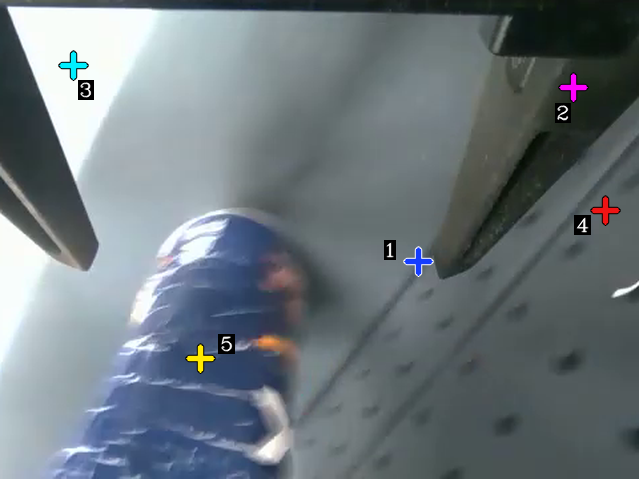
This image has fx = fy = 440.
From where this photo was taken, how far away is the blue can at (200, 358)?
126 mm.

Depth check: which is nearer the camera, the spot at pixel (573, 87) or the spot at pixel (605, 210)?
The spot at pixel (573, 87).

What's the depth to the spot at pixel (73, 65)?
165 mm.

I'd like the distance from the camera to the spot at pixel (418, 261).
205 mm.

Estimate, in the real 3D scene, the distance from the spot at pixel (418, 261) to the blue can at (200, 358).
115 mm.

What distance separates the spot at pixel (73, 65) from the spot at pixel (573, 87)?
171 mm.

